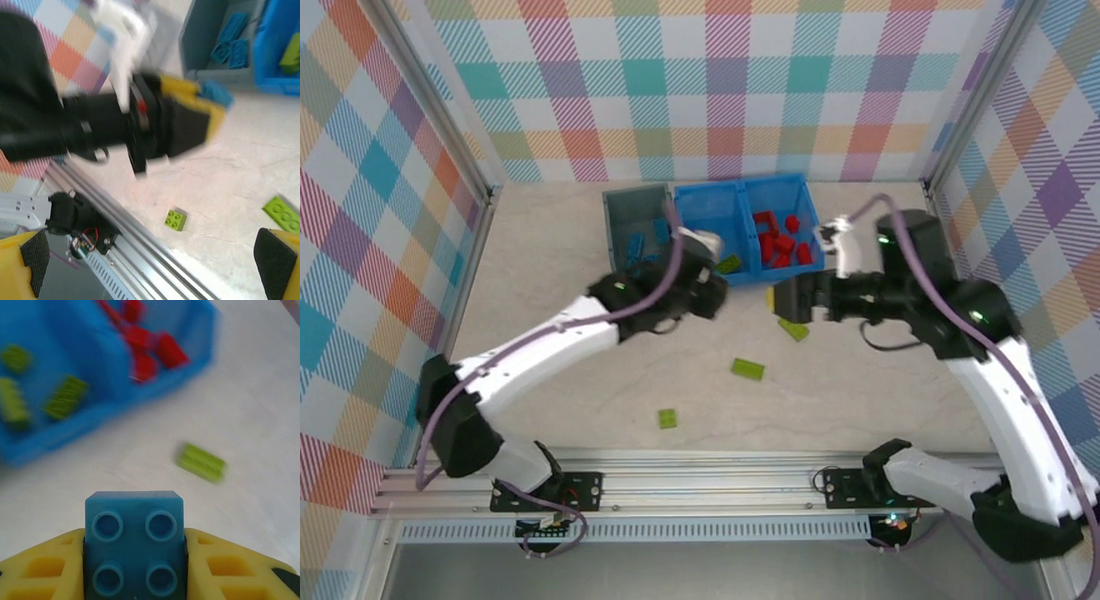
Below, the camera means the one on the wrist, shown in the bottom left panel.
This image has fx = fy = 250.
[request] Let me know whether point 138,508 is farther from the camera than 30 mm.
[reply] yes
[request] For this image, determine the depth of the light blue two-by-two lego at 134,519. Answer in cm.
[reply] about 7.5 cm
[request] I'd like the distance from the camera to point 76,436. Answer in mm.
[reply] about 298 mm
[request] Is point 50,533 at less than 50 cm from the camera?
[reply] yes
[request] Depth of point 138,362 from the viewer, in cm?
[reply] about 36.7 cm
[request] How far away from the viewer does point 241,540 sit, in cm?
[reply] about 33.8 cm
